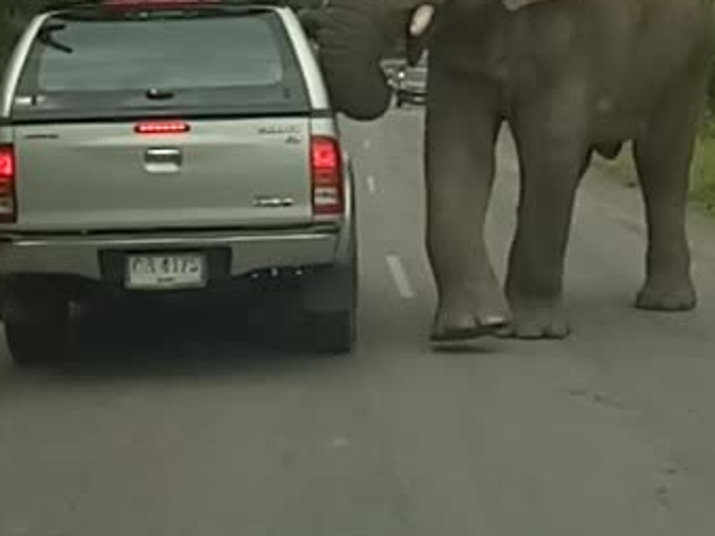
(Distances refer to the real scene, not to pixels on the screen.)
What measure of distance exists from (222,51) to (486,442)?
311 cm

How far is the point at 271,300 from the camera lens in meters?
14.2

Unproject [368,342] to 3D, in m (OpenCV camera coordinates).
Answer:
(0.06, 0.43, 14.14)

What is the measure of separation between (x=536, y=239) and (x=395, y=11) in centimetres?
164

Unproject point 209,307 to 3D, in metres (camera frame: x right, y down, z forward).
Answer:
(-0.93, 0.25, 15.36)

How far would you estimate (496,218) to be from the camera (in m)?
25.5

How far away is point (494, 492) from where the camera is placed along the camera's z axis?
9445mm

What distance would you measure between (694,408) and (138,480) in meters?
3.14

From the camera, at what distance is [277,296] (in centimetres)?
1390

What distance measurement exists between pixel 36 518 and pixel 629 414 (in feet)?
11.4

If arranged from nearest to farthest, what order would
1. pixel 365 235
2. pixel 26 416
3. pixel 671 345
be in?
pixel 26 416, pixel 671 345, pixel 365 235

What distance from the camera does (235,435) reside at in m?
10.9

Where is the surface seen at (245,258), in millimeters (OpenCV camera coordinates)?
(-568, -48, 12391)

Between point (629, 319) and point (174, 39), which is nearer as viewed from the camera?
point (174, 39)

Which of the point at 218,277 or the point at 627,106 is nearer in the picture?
the point at 218,277

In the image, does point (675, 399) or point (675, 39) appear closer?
point (675, 399)

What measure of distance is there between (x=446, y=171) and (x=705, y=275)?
5254 millimetres

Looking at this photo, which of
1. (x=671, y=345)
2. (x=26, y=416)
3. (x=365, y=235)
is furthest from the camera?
(x=365, y=235)

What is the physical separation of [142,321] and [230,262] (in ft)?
9.14

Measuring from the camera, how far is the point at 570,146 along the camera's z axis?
1419 centimetres

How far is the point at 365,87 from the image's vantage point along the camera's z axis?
1327cm

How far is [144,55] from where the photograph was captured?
12723 millimetres

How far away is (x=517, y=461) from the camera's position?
33.5 ft
